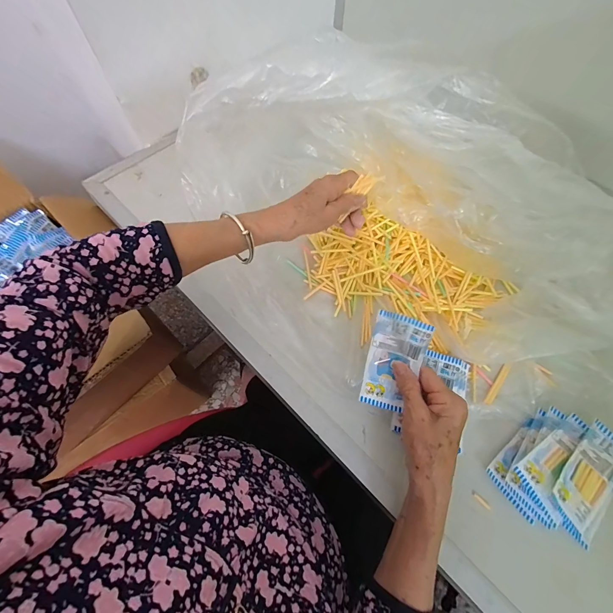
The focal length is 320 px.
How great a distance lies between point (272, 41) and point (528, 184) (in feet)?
1.953

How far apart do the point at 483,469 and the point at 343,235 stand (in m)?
0.338

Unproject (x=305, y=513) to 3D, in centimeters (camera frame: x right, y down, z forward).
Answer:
(-0.2, 23.8, 36.6)

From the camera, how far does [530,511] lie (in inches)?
12.91

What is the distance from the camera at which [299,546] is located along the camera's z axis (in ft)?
1.039

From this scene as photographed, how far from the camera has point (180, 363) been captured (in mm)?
899

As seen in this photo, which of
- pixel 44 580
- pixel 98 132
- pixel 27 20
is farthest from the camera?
pixel 98 132

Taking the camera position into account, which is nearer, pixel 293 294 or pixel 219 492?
pixel 219 492

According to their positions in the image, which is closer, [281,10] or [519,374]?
[519,374]

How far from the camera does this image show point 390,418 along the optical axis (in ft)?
1.208

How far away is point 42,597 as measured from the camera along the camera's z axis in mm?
149

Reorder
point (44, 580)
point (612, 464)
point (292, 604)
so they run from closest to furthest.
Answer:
point (44, 580)
point (292, 604)
point (612, 464)

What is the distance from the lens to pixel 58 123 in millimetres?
683

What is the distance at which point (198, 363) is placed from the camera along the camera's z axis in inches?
36.42

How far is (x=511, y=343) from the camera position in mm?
368

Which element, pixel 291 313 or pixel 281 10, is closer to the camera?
pixel 291 313

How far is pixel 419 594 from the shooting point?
0.269 m

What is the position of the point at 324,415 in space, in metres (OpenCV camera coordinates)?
(0.022, 0.130, 0.381)

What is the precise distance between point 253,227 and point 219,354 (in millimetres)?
691

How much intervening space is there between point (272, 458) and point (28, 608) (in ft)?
0.953

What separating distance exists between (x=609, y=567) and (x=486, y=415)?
23.1cm

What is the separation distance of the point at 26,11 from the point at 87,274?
0.600 metres

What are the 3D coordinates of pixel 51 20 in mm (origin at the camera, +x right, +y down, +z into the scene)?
(-446, -500, 559)
